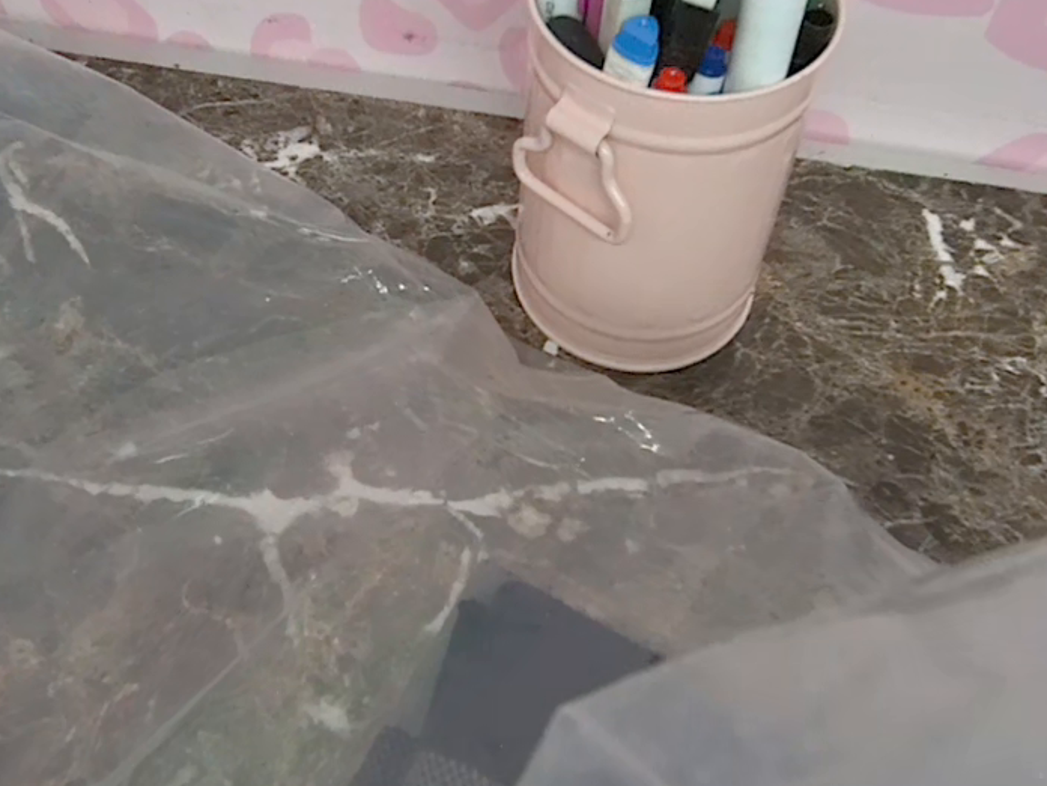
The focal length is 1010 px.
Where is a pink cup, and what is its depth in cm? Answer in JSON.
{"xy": [658, 176], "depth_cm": 29.2}
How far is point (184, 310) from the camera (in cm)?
38.0
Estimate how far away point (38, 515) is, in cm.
33.2
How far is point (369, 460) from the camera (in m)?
0.342
